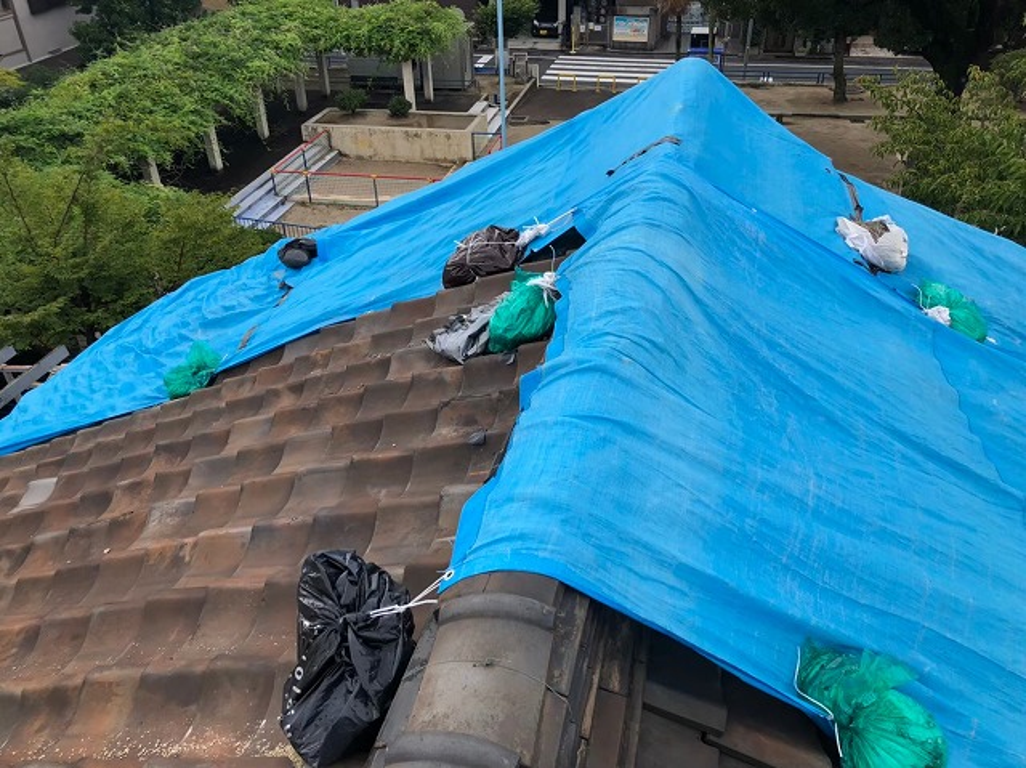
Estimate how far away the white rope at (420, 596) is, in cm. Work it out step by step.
Edge pixels: (370, 618), (454, 573)
Real span ~ 33.1 cm
Apparent span = sqrt((454 - 370)**2 + (618 - 573)**2) = 95 px
Focal length ~ 740 px
Distance = focal length * real span / apparent span = 740 * 33.1 / 95 = 257.8 cm
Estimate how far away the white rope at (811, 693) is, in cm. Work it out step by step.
Edge pixels: (824, 645), (838, 767)
Real span ~ 37.7 cm
Apparent span = sqrt((838 - 824)**2 + (767 - 645)**2) = 123 px
Distance = focal length * real span / apparent span = 740 * 37.7 / 123 = 226.8 cm
